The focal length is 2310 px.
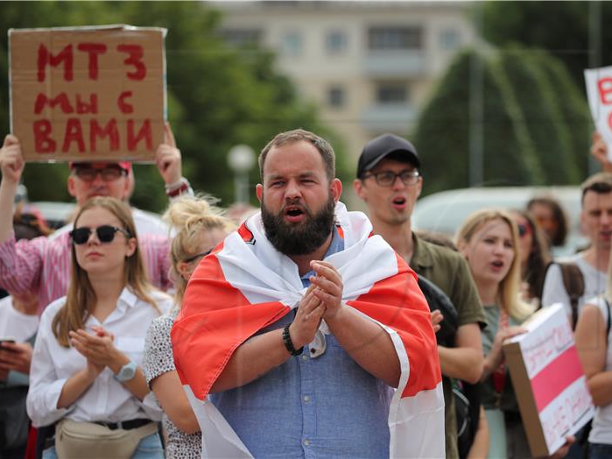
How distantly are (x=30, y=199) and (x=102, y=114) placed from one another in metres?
23.1

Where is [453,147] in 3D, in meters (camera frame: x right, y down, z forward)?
(3.20, -1.77, 49.95)

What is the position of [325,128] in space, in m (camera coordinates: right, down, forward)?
(0.54, -2.86, 65.44)

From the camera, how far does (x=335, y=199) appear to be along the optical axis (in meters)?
6.82

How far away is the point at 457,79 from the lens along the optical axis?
5317 centimetres

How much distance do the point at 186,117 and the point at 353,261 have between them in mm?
47655

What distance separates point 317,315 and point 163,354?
193cm

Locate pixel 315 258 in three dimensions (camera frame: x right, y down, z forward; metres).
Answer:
(0.03, 0.09, 6.73)

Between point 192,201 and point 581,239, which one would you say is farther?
point 581,239

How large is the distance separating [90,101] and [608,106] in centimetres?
356

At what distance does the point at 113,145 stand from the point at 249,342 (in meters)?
4.13

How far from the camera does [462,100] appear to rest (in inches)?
2094

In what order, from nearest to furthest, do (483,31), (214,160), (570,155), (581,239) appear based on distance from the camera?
1. (581,239)
2. (570,155)
3. (214,160)
4. (483,31)

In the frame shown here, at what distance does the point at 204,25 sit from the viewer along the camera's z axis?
66.8m

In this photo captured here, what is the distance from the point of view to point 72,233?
30.4 ft

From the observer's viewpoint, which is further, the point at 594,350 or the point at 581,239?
the point at 581,239

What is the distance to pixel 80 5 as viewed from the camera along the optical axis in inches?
1298

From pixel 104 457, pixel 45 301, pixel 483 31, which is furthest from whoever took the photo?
pixel 483 31

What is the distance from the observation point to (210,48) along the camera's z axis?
61111 millimetres

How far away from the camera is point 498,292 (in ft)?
35.7

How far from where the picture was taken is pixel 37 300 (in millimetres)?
10578

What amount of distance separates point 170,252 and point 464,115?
140ft
